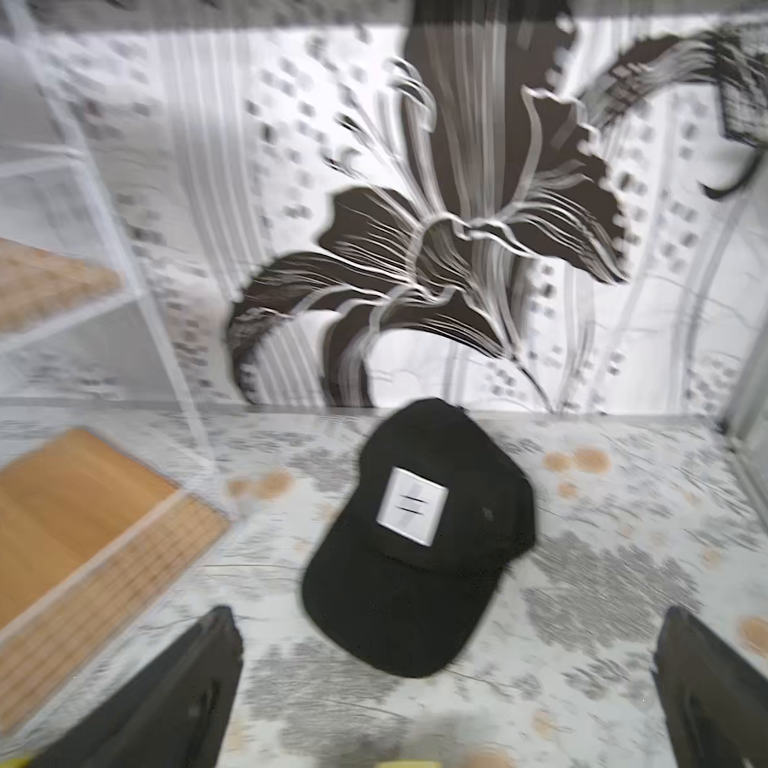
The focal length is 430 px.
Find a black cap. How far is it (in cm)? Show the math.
Position in the image: (424, 532)
Endpoints: (352, 494), (494, 591)
Size in the image = √((494 - 352)² + (591 - 494)²) = 172 px
True size ≈ 14.8 cm
Depth = focal length × true size / size in the image = 430 × 14.8 / 172 = 37.0 cm
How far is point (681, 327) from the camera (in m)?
0.501
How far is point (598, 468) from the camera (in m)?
0.477
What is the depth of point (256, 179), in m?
0.450
